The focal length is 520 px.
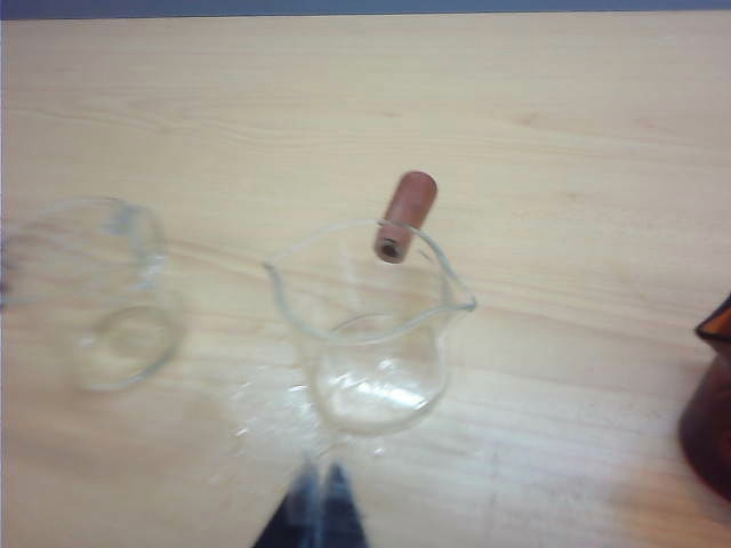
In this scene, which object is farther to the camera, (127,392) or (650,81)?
(650,81)

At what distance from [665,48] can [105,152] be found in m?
0.416

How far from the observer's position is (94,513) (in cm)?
18.9

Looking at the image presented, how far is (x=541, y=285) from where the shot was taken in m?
0.239

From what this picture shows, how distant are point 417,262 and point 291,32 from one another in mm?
342

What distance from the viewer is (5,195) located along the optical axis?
344 mm

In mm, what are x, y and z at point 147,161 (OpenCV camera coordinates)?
(-153, -76, 355)

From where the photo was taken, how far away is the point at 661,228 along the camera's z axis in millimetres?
255

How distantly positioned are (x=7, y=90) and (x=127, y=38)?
0.128 metres

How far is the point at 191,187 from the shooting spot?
12.87 inches

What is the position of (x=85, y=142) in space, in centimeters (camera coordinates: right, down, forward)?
(-21.1, -9.6, 38.4)

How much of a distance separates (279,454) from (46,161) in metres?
0.302

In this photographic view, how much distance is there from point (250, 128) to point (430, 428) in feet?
0.862

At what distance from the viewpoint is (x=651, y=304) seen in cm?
22.5

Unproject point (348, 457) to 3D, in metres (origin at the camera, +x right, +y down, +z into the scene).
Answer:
(-0.009, 0.068, 0.192)

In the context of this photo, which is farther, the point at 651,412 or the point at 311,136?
the point at 311,136

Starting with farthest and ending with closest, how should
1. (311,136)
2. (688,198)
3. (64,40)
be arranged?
(64,40), (311,136), (688,198)

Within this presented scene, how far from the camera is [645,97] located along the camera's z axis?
34.2 centimetres

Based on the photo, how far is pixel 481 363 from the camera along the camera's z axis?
0.213 m

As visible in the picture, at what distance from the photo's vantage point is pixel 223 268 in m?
0.271

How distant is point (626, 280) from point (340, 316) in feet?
0.428

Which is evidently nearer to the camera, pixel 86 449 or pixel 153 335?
pixel 86 449

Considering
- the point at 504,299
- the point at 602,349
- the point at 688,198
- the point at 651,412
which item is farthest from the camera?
the point at 688,198
